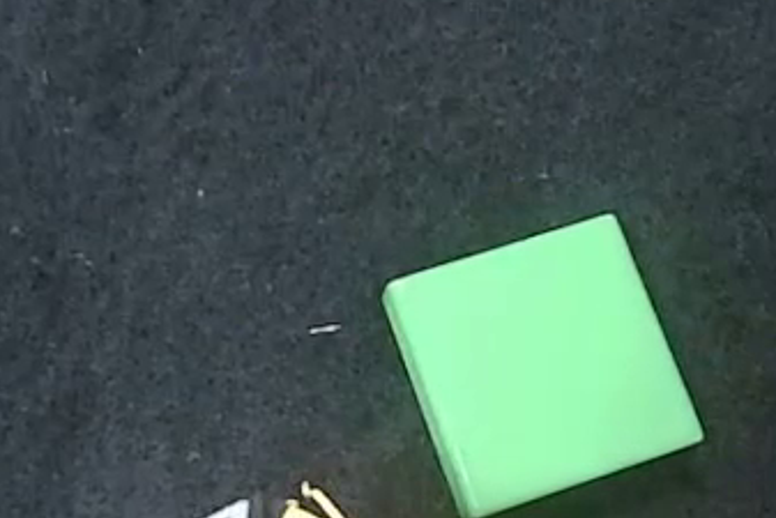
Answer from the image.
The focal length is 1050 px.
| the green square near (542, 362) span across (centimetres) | 3.5 |
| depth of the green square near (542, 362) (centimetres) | 14.5 |
